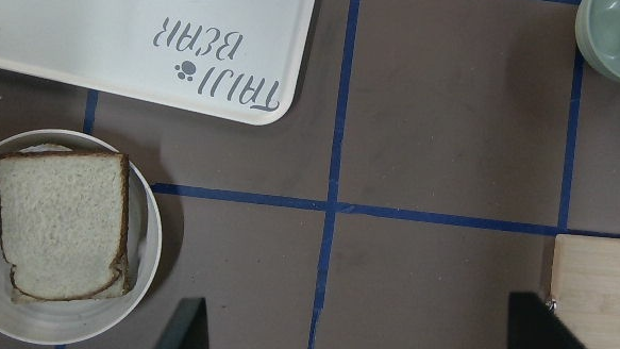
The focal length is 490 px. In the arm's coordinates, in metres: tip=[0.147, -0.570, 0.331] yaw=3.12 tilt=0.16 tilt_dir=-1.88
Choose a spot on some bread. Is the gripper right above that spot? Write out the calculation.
Bread: pixel (64, 208)
Where the gripper would land: (316, 208)
Error right in the image ≈ -0.231 m
Error up in the image ≈ 0.007 m
Image right, in the arm's axes = (cos(yaw), sin(yaw)) = (cos(3.12), sin(3.12)) = (-1.000, 0.022)
Image up, in the arm's axes = (-sin(yaw), cos(yaw)) = (-0.022, -1.000)
Move = error right * image right + error up * image up = -0.231 * (-1.000, 0.022) + 0.007 * (-0.022, -1.000) = (0.231, -0.012) m
New position = tip + move = (0.147, -0.570) + (0.231, -0.012) = (0.378, -0.582) m
Length of the move = sqrt(0.231^2 + (-0.012)^2) = 0.231 m
Lined up (within 0.02 m)? 0.231 >= 0.02, so no
